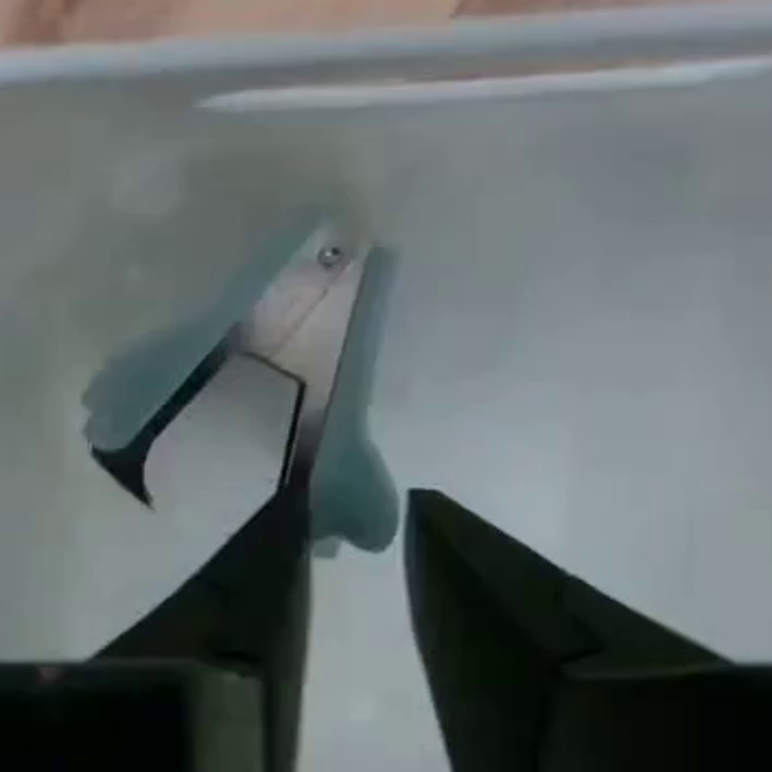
[request] Is the pale blue stapler remover at (353, 414) less than 6 cm away from the gripper tips or not? Write 1 for yes and 0 for no.
[reply] 1
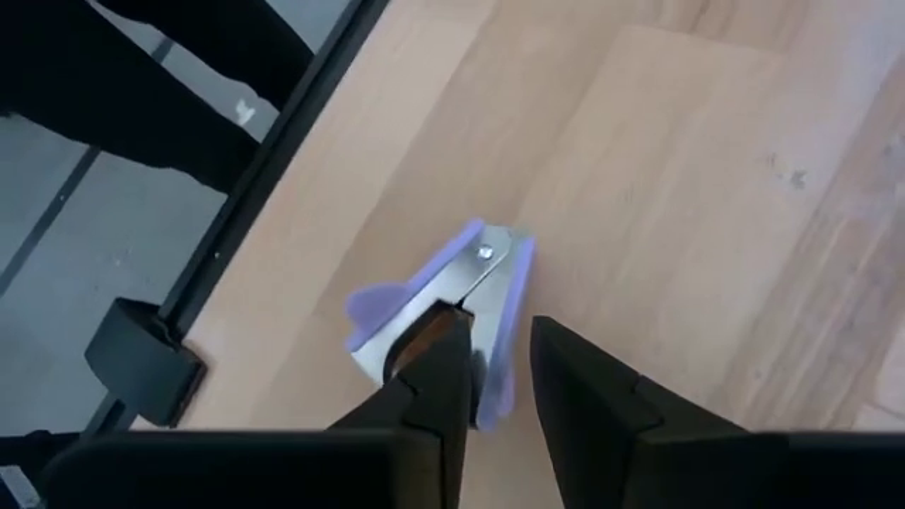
[request] Is the stapler remover at (508, 303) less than 2.9 cm away from the gripper tips or not? Write 1 for yes and 0 for no.
[reply] 1
